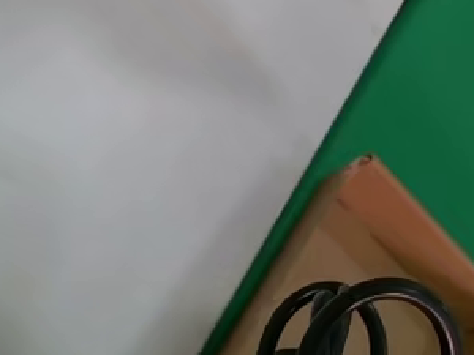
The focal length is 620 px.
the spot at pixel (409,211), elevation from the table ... 3.9 cm
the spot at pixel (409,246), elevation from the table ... 1.6 cm
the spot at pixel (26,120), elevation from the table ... 0.0 cm
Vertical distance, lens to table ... 30.9 cm
